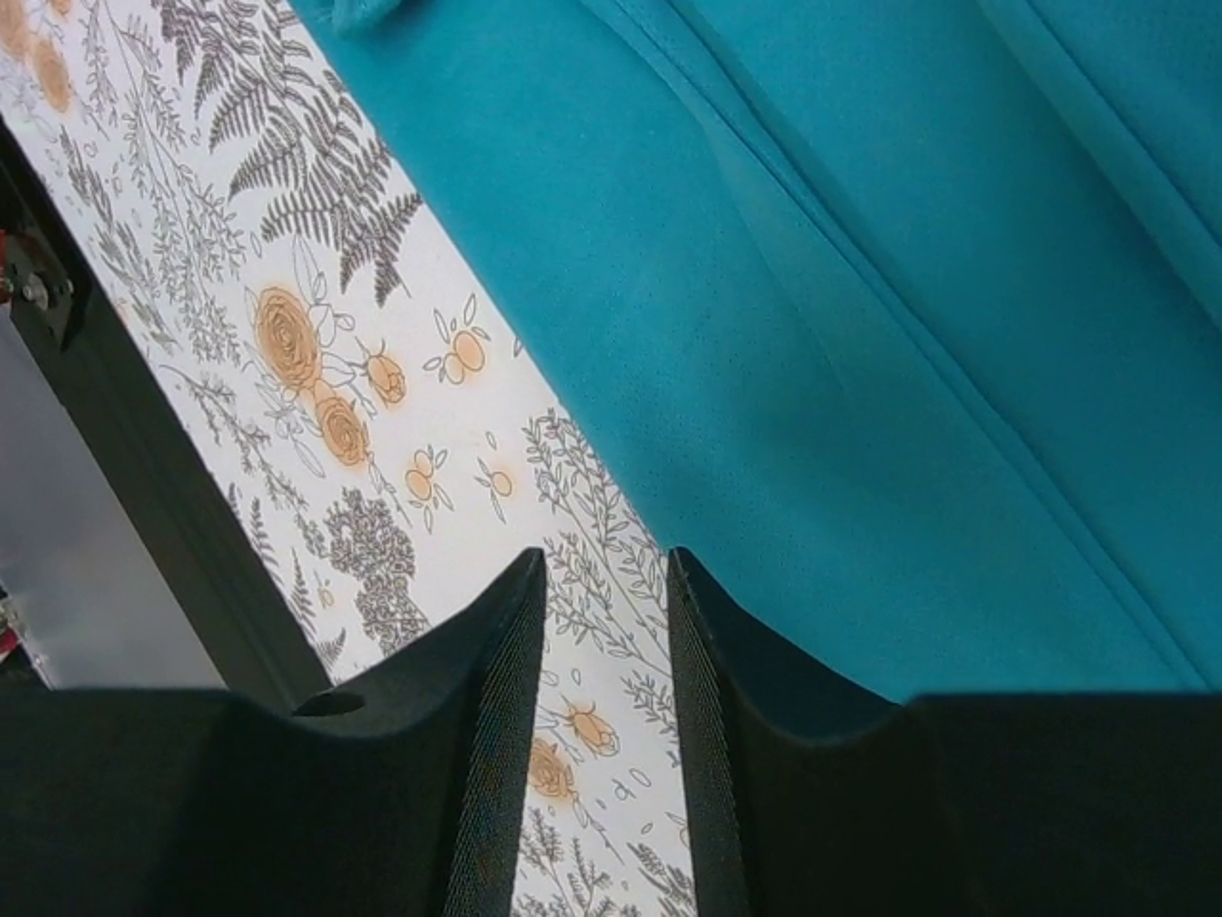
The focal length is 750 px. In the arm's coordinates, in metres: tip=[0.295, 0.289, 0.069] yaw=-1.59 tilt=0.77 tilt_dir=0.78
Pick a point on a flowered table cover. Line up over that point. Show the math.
Flowered table cover: pixel (384, 438)
Where the gripper would land: (720, 485)
Error right in the image ≈ -0.136 m
Error up in the image ≈ -0.015 m (measured in the arm's xy plane; from this camera angle, the point appears above the landing spot)
Image right, in the arm's axes = (cos(yaw), sin(yaw)) = (cos(-1.59), sin(-1.59)) = (-0.019, -1.000)
Image up, in the arm's axes = (-sin(yaw), cos(yaw)) = (1.000, -0.019)
Move = error right × image right + error up × image up = -0.136 × (-0.019, -1.000) + (-0.015) × (1.000, -0.019) = (-0.012, 0.136) m
New position = tip + move = (0.295, 0.289) + (-0.012, 0.136) = (0.283, 0.425) m
Length of the move = √((-0.012)² + 0.136²) = 0.137 m
Lined up before the move (within 0.02 m)? 0.137 ≥ 0.02, so no
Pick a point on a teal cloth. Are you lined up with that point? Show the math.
Teal cloth: pixel (860, 272)
Where the gripper would land: (720, 485)
Error right in the image ≈ 0.029 m
Error up in the image ≈ 0.055 m
Image right, in the arm's axes = (cos(yaw), sin(yaw)) = (cos(-1.59), sin(-1.59)) = (-0.019, -1.000)
Image up, in the arm's axes = (-sin(yaw), cos(yaw)) = (1.000, -0.019)
Move = error right × image right + error up × image up = 0.029 × (-0.019, -1.000) + 0.055 × (1.000, -0.019) = (0.054, -0.030) m
New position = tip + move = (0.295, 0.289) + (0.054, -0.030) = (0.349, 0.259) m
Length of the move = √(0.054² + (-0.030)²) = 0.062 m
Lined up (within 0.02 m)? 0.062 ≥ 0.02, so no
